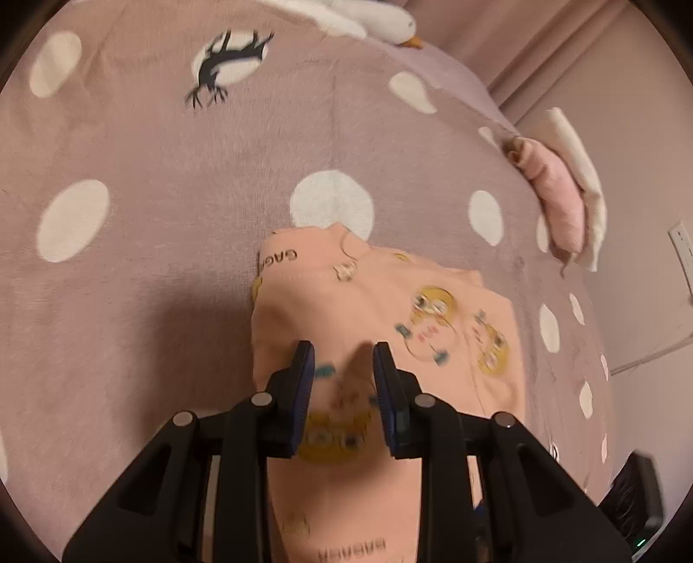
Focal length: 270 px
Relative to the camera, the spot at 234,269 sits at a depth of 15 centimeters.
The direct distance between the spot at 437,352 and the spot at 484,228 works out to 20 centimeters.
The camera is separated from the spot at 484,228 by 28 centimeters.
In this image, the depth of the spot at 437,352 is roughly 15 centimeters.
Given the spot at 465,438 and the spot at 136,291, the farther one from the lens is the spot at 136,291.
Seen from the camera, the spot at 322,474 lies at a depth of 10 centimeters.
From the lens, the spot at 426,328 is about 15 centimeters away.
